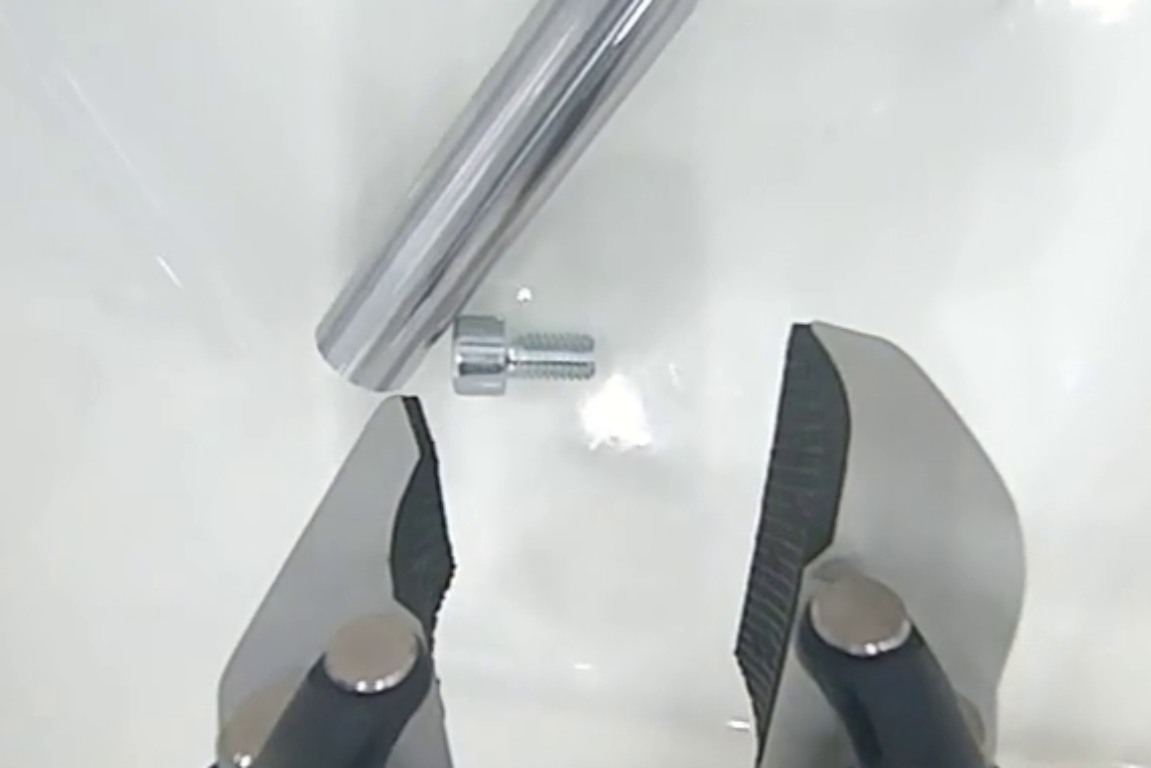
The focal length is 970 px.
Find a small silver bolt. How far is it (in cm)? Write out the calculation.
Location: (484, 351)
Endpoints: (452, 355), (593, 355)
Span in the image = 593 - 452 = 141 px
Actual span ≈ 2.3 cm
Distance from the camera = focal length × actual span / span in the image = 970 × 2.3 / 141 = 15.8 cm
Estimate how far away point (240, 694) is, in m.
0.085
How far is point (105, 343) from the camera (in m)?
0.169
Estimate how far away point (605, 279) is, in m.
0.155
